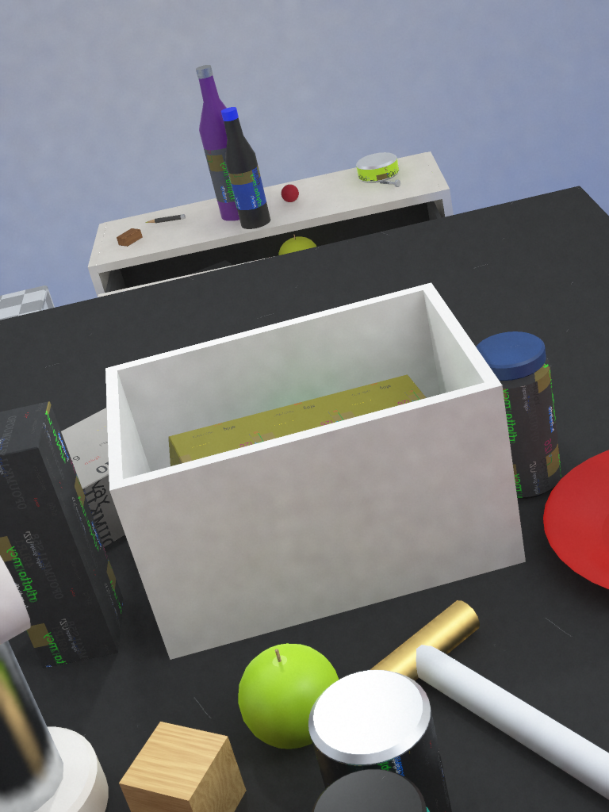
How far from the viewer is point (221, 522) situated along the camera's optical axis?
0.855 metres

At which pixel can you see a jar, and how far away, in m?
(526, 408), 0.941 m

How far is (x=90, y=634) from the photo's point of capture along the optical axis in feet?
3.011

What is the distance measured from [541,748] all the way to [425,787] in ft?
0.360

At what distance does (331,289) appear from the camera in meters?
1.445

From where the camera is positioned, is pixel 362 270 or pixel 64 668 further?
pixel 362 270

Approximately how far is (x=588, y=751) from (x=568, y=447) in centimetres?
38.1

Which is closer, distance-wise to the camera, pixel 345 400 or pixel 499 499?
pixel 499 499

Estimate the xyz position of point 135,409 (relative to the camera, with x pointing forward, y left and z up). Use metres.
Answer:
(1.011, 0.152, -0.003)

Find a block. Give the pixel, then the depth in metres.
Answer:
(183, 773), 0.734 metres

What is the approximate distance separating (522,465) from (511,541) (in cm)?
8.5

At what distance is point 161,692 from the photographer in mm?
880

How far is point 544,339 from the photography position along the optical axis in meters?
1.226

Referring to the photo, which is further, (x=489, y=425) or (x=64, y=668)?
(x=64, y=668)

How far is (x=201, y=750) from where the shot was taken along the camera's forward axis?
0.747 meters

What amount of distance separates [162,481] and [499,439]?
257 millimetres

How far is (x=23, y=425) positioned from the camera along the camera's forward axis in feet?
2.819

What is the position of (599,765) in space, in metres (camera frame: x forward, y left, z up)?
(0.709, -0.185, -0.226)

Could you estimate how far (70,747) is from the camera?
31.53 inches
